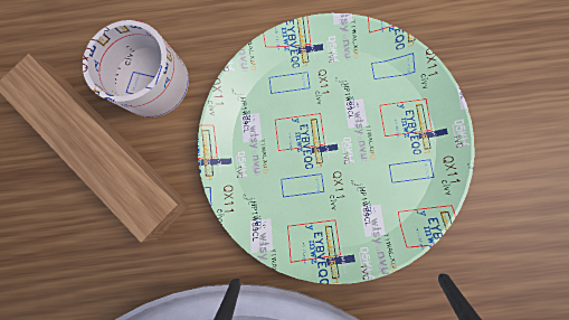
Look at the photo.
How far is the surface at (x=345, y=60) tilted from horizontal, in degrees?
0 deg
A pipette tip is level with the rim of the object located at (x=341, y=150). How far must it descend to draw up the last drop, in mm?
9 mm
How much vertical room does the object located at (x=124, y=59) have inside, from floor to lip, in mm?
23 mm
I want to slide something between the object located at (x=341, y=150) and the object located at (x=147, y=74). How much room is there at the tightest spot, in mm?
18 mm
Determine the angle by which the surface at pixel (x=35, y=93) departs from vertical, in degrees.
90 deg
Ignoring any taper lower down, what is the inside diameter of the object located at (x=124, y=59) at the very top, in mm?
38 mm
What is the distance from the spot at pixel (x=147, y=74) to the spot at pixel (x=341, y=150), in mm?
119 mm
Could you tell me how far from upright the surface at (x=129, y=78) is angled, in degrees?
90 deg
